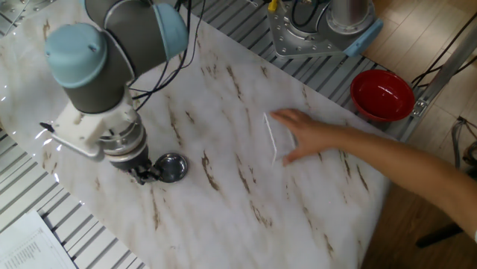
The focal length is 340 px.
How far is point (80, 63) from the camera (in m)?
0.42
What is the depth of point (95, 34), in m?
0.43
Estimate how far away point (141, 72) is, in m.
0.49
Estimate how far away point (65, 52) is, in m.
0.41
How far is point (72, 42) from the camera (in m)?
0.42
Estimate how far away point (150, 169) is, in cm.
66.4
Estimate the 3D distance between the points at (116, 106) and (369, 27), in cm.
63.6
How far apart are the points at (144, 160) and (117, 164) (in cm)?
4.9
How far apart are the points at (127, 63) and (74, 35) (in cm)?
7.1
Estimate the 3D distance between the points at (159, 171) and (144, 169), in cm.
2.9
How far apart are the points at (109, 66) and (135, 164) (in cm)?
23.2
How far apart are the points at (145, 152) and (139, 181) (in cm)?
12.3
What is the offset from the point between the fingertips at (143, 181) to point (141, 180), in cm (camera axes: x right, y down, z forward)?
0.3, -0.5, -2.3
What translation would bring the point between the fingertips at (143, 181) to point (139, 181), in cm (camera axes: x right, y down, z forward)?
-0.3, -0.3, -2.3
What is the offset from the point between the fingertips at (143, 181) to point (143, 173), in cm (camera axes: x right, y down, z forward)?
1.3, -2.2, -4.8
